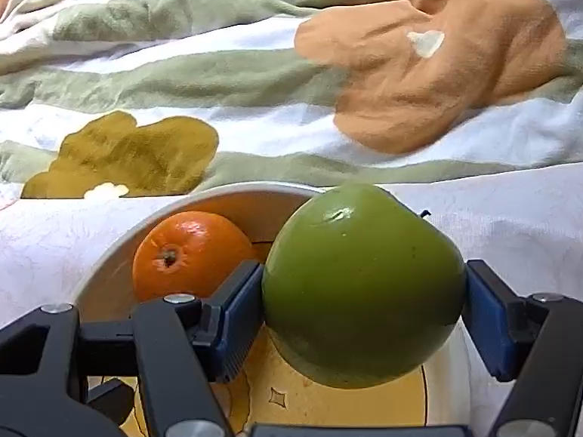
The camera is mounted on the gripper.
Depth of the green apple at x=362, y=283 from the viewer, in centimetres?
11.7 centimetres
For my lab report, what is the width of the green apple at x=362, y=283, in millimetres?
46 millimetres
